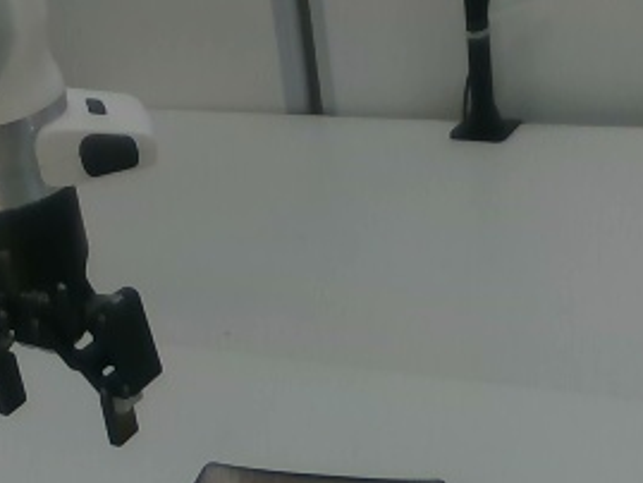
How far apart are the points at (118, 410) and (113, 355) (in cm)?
4.7
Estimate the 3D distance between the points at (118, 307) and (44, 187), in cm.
8.1
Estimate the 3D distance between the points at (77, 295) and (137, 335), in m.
0.042
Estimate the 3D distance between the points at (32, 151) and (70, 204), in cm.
5.1
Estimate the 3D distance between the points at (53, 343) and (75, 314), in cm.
2.6
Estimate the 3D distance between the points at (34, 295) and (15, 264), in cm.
4.0
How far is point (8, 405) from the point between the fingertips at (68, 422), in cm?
4.5
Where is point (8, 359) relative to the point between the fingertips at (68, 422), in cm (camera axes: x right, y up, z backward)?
-3.9, 4.0, -0.5
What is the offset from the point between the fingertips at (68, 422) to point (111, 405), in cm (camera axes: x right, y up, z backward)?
3.3, 1.0, 4.7
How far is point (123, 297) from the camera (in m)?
0.833
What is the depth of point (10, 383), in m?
0.933
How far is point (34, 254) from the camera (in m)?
0.814
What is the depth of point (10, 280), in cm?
82.0
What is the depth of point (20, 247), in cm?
80.9
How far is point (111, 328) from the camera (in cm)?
82.9
